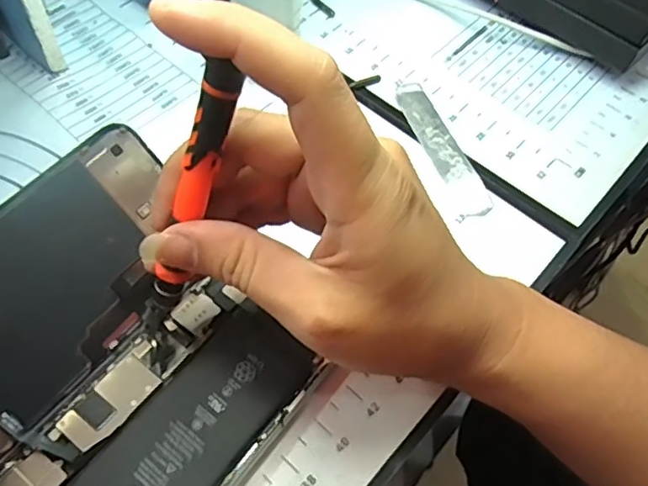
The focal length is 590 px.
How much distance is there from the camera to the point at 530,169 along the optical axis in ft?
1.063

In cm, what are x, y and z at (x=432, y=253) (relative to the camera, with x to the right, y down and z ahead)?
(3.6, 0.3, 19.6)

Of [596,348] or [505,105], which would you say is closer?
[596,348]

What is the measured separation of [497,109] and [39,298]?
262mm

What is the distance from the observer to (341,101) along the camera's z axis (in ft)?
0.554

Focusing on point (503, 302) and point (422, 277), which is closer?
point (422, 277)

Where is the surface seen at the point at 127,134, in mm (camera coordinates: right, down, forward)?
(-82, -45, 248)

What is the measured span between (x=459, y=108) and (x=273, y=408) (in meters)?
0.205

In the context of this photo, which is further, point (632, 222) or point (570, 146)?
point (632, 222)

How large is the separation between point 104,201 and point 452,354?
0.496 feet

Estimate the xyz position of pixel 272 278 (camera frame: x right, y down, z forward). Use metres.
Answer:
(-0.018, 0.012, 0.201)

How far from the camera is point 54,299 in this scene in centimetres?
23.7

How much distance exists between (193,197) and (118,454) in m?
0.105

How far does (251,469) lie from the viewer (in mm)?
229

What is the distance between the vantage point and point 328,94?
0.166m

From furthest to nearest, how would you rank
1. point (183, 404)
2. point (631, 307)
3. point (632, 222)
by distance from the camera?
point (631, 307) → point (632, 222) → point (183, 404)

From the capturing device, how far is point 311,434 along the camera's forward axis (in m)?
0.243

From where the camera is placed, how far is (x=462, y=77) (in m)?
0.363

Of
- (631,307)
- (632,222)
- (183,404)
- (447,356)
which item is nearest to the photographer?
(447,356)

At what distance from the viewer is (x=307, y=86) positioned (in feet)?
0.539

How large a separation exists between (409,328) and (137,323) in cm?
12.0

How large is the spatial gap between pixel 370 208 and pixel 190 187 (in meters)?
0.065

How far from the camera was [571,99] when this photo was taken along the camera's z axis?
35.6cm
